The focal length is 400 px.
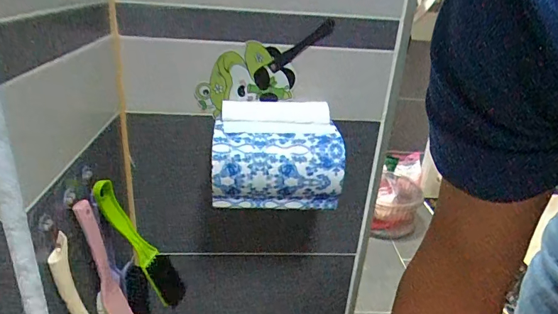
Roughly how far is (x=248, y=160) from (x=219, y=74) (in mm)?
167

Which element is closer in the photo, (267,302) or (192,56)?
(192,56)

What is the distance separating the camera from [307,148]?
0.618m

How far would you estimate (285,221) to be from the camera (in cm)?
84.2

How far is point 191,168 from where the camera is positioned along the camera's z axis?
78.7cm

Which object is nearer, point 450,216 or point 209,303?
point 450,216

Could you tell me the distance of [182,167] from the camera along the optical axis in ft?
2.554

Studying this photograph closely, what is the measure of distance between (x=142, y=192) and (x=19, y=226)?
429 mm

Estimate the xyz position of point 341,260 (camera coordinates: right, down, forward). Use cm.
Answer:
(13.8, 22.6, 86.5)

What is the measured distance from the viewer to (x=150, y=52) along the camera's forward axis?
693 millimetres

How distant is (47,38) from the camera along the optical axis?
0.615 meters

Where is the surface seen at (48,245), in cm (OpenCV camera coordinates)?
(-25.1, 9.6, 43.1)

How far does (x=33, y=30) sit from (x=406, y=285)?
64.1cm

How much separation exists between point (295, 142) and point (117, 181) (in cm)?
38.2

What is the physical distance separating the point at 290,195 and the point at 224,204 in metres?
0.108

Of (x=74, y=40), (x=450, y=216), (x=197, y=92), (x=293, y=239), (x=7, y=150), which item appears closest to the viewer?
(x=7, y=150)

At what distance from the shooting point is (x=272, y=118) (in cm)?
68.8

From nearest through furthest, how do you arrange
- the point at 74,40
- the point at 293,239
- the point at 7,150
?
the point at 7,150 → the point at 74,40 → the point at 293,239

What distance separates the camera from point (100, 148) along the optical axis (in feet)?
2.373

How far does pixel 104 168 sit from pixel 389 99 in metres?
0.551

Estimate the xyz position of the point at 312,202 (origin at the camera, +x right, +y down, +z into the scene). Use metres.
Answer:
(0.056, 0.076, 0.654)

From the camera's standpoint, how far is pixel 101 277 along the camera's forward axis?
1.753 feet

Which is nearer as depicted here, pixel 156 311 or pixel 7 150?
pixel 7 150
